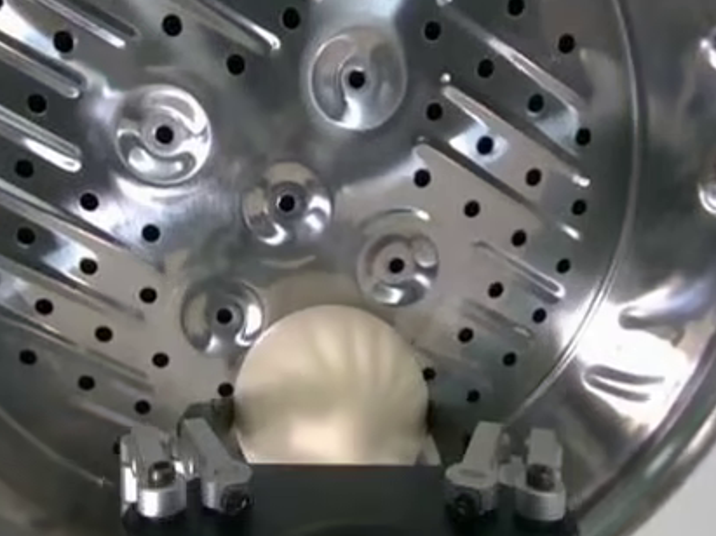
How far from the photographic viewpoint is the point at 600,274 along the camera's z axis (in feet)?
0.81

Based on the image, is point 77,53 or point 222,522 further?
point 77,53

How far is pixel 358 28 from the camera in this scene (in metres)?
0.20

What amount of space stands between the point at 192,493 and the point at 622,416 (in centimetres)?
14.6

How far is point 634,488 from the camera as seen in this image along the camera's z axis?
186 millimetres

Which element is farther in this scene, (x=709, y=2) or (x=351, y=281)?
(x=351, y=281)

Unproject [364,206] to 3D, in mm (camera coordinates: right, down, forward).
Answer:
(2, -24, 221)

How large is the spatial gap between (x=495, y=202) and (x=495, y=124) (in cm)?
3.0

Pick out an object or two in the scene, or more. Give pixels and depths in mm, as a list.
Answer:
- bun [330,380]: 242 mm

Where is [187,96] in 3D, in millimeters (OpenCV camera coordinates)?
(-60, -60, 196)

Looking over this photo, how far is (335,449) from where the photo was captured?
238 mm

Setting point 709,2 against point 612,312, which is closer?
point 709,2

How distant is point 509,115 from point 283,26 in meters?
0.09

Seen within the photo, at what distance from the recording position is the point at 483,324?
0.804 ft

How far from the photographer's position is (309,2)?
0.20 meters

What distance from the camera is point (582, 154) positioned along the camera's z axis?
0.760 feet

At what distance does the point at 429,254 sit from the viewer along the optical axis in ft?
0.76

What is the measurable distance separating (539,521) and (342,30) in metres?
0.16
